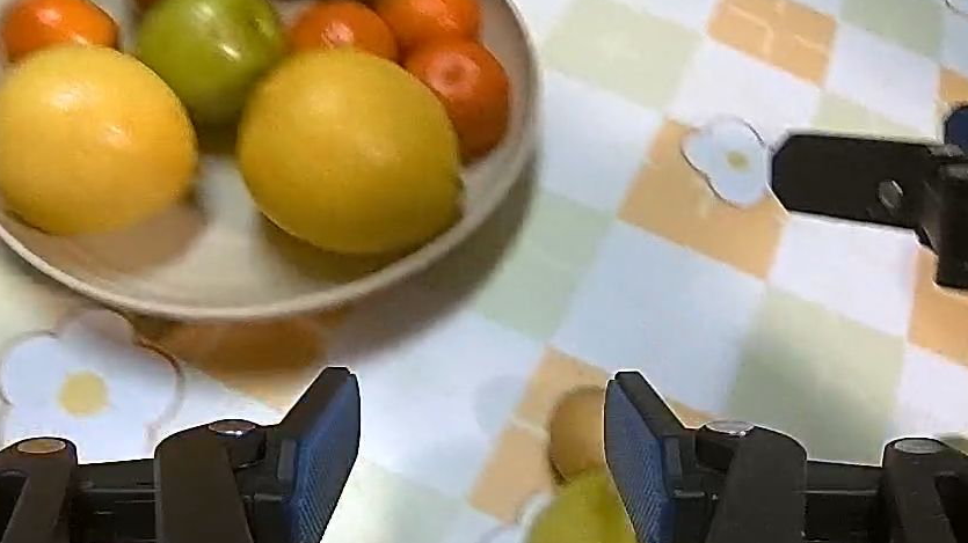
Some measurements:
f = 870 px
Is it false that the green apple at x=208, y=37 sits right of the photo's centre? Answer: yes
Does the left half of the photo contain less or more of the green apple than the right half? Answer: more
